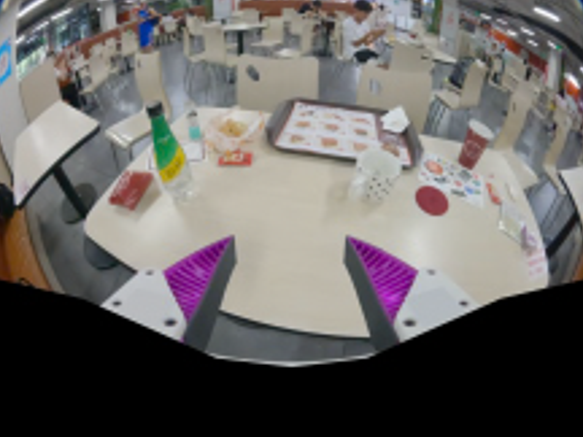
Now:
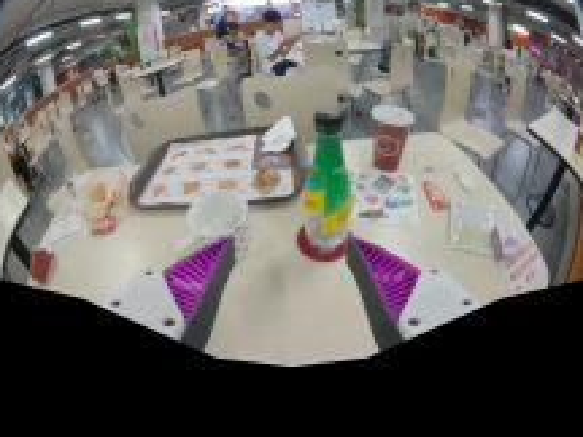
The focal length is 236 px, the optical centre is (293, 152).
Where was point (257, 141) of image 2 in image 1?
[377, 119]
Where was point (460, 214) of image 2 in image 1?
[506, 210]
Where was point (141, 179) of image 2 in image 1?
[276, 126]
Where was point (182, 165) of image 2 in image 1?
[315, 123]
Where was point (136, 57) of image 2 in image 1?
[209, 12]
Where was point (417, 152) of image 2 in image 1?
[486, 161]
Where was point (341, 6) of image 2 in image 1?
[417, 8]
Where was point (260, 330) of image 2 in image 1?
[397, 252]
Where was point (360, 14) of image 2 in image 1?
[436, 21]
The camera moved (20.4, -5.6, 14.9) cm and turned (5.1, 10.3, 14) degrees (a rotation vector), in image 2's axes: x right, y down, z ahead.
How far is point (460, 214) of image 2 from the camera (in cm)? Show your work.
In image 1: (506, 210)
Lens distortion: too large to triangulate
Depth by eye ≈ 35.1 cm
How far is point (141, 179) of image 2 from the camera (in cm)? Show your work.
In image 1: (276, 126)
Lens distortion: too large to triangulate
Depth by eye ≈ 49.4 cm
